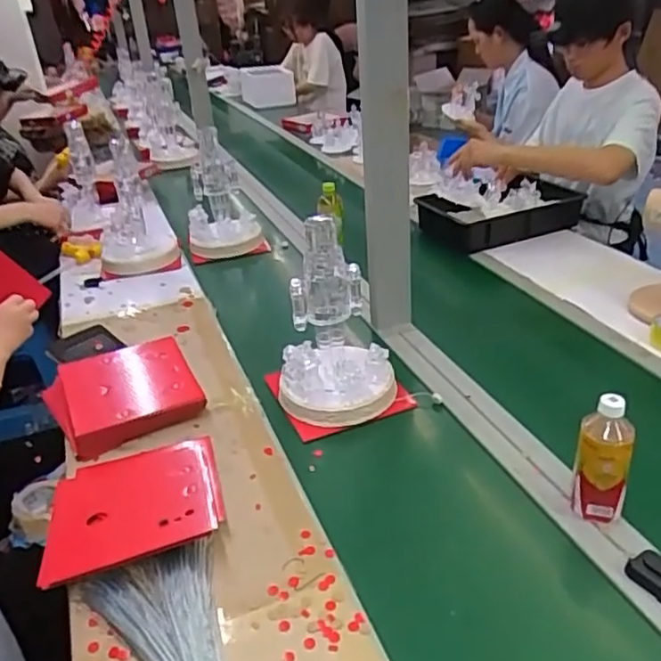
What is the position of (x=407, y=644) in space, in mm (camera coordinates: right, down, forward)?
(109, 446, 920)

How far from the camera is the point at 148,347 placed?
1.292 meters

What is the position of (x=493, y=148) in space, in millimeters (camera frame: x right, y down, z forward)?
(398, -447, 1588)

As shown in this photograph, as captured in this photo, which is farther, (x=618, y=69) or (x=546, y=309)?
(x=618, y=69)

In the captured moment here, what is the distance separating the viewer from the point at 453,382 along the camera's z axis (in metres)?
1.180

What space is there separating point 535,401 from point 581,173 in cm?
63.0

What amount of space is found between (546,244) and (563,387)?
50.9 cm

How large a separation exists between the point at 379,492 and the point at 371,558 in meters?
0.105

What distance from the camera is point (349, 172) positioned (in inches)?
103.72

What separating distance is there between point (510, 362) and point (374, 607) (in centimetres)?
76.0

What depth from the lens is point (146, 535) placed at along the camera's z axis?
87.1 cm

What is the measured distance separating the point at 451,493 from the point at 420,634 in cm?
21.2

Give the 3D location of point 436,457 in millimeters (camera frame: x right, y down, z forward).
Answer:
(174, 208, 1061)

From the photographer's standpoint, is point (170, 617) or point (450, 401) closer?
point (170, 617)

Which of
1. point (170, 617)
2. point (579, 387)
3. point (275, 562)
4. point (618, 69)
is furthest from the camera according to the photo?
point (618, 69)

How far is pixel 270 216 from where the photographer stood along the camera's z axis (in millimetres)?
2173

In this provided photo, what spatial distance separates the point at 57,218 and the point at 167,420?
1.160m

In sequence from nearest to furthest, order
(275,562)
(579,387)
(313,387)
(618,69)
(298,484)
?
1. (275,562)
2. (298,484)
3. (313,387)
4. (579,387)
5. (618,69)

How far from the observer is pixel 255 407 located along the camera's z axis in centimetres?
117.4

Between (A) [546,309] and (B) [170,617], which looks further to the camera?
(A) [546,309]

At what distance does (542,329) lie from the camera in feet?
4.811

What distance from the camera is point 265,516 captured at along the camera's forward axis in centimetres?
94.0

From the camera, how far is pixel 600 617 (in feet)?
2.834
